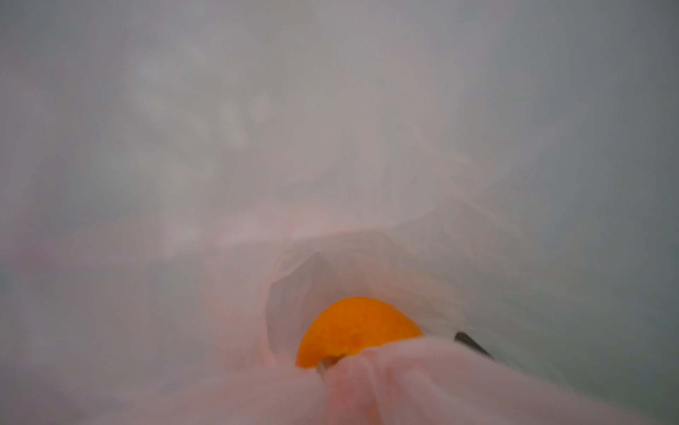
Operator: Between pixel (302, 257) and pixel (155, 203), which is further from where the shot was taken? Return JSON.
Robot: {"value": "pixel (155, 203)"}
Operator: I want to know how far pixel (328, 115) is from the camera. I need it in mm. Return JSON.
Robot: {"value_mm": 167}
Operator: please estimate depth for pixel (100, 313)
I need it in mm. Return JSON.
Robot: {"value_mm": 200}
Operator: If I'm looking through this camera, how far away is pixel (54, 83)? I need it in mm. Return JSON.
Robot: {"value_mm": 272}
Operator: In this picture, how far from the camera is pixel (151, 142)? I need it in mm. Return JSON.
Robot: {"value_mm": 214}
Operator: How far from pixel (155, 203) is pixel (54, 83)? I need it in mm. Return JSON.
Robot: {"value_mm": 226}
